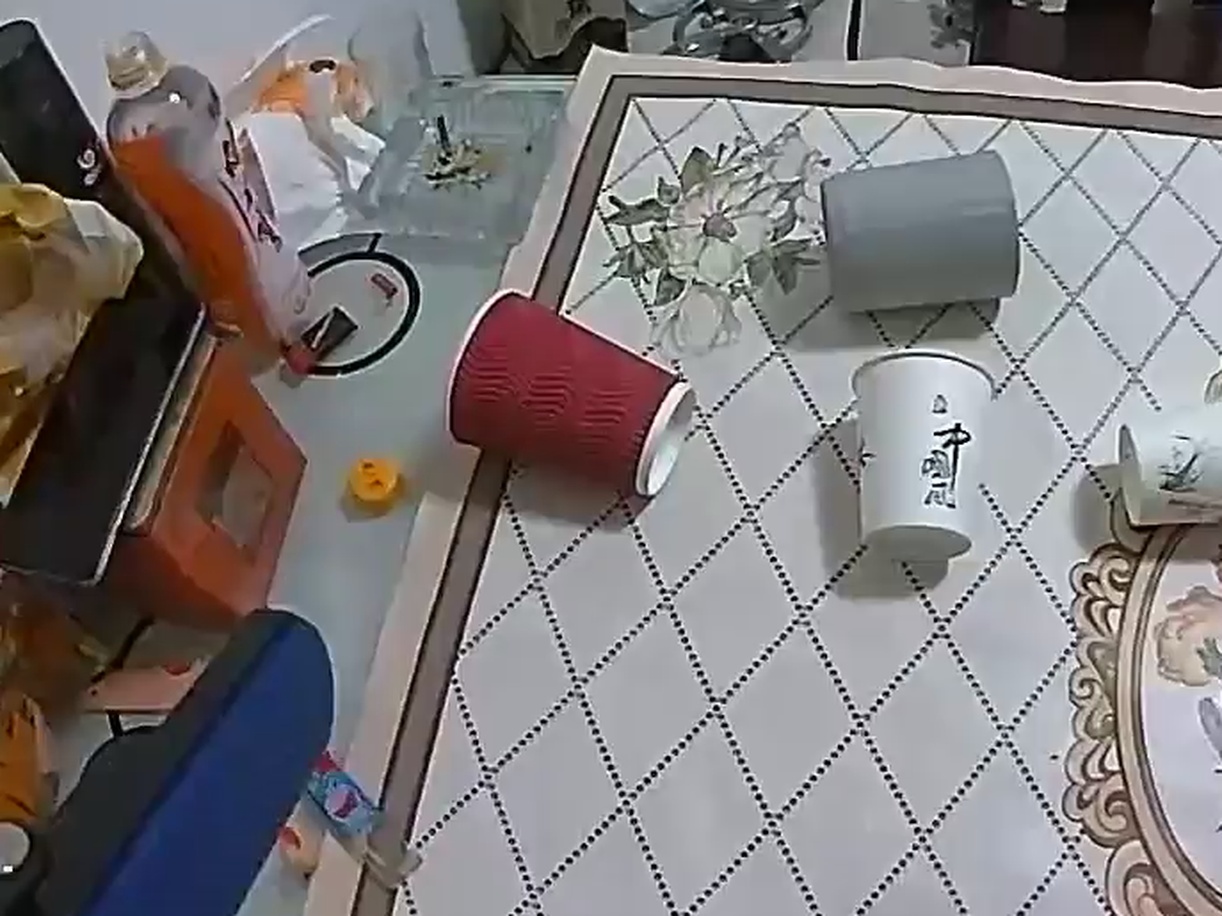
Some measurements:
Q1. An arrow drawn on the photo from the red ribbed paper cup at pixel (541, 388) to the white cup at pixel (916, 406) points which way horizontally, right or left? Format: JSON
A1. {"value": "right"}

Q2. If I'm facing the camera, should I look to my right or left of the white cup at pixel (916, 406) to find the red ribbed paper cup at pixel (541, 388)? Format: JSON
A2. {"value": "right"}

